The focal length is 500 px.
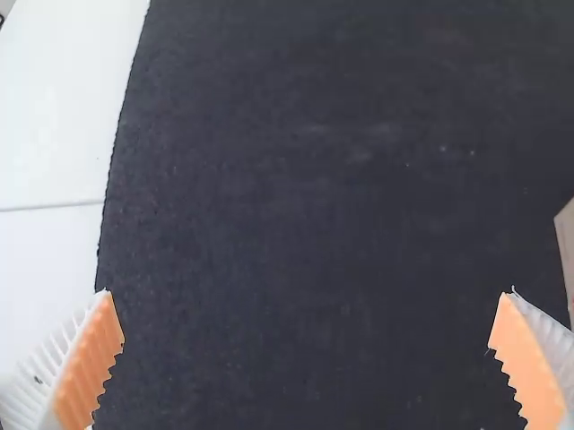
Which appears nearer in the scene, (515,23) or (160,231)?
(160,231)

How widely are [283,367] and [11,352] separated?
0.251m

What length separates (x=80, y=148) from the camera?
1.411 ft

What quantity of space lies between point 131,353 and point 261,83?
259 millimetres

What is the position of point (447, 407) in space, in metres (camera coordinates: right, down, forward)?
(0.101, 0.133, 0.325)

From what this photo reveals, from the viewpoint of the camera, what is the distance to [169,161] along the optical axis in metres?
0.405

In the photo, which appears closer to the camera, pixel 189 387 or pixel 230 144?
pixel 189 387

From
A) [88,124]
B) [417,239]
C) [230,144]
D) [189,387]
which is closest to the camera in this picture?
[189,387]

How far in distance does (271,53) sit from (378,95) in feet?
0.362

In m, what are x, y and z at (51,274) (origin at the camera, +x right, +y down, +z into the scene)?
(-0.228, 0.045, 0.381)

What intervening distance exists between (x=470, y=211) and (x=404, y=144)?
0.079 meters

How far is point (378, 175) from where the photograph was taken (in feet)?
1.290

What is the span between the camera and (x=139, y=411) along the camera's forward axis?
1.079ft

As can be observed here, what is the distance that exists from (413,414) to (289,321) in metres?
0.115

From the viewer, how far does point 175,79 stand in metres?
0.439

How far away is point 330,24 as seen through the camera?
0.457 m

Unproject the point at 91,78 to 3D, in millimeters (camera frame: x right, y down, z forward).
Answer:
(-233, -156, 463)

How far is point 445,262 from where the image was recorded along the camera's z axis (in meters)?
0.365

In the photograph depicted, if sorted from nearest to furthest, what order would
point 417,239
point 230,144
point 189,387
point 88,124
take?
point 189,387 < point 417,239 < point 230,144 < point 88,124

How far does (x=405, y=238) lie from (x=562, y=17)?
1.182 feet

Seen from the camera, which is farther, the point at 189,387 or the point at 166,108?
the point at 166,108

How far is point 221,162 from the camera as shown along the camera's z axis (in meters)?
0.402

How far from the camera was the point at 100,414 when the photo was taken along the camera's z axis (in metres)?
0.327
